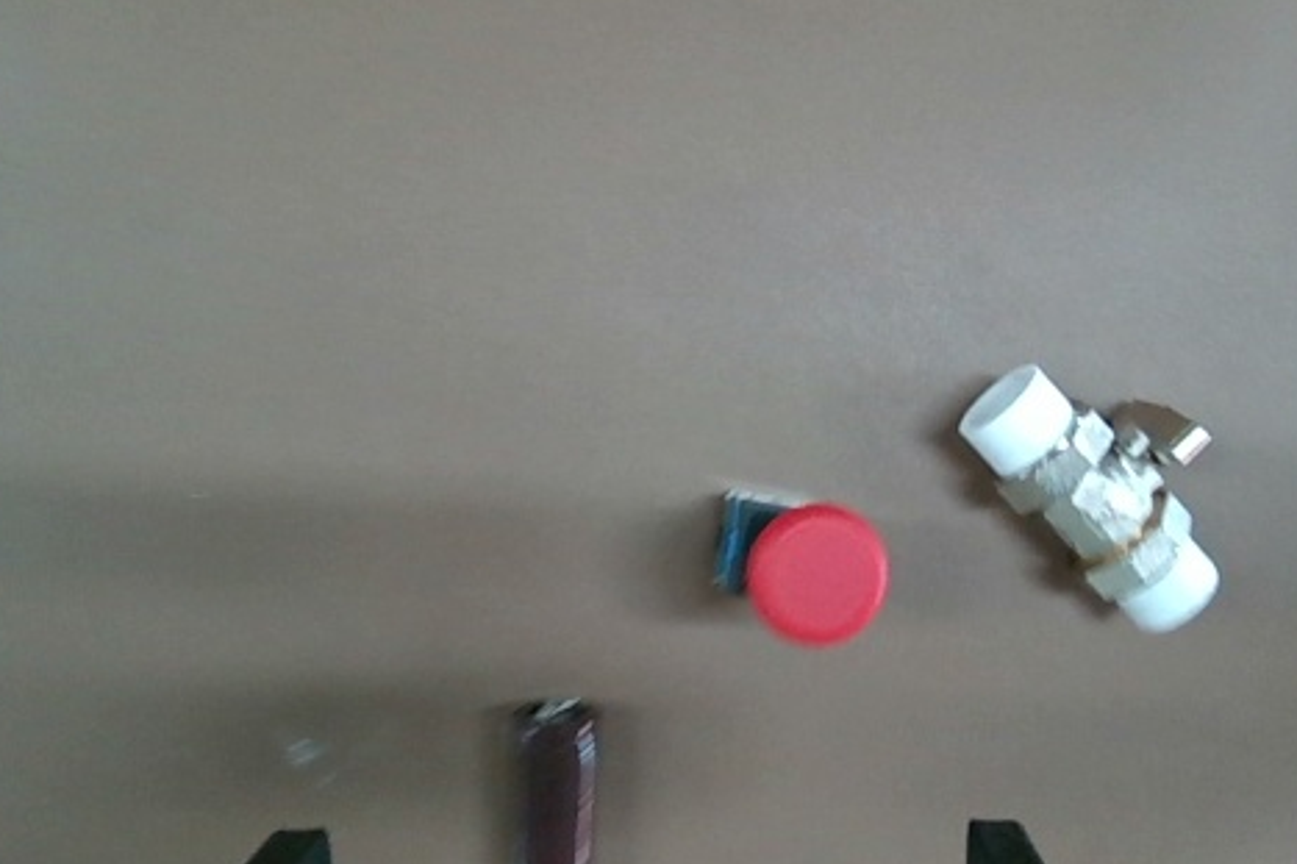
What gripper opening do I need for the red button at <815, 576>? 3.8cm.
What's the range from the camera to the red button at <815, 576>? 28.7cm.
